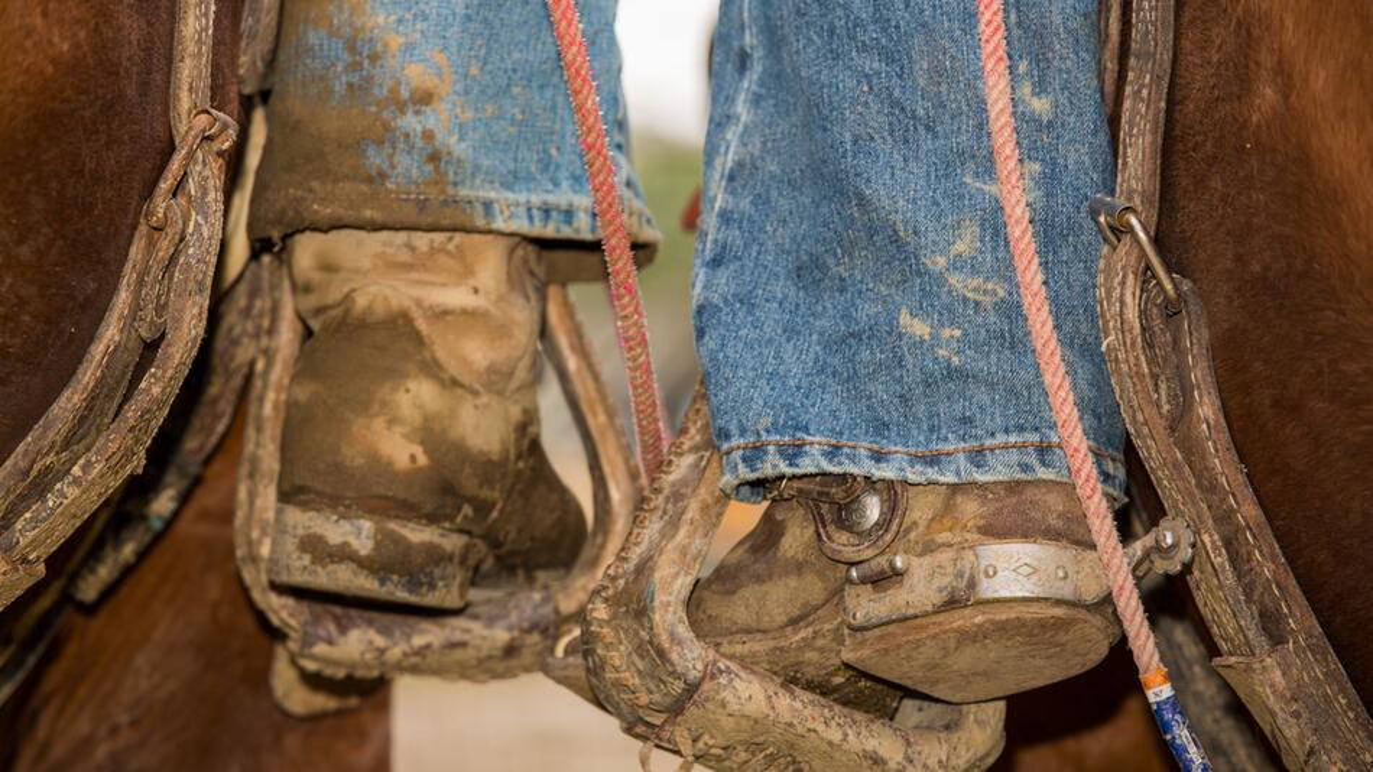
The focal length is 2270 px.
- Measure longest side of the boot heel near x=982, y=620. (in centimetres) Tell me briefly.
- around 9 cm
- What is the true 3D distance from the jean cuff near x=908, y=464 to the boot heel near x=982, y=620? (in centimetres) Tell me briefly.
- approx 6 cm
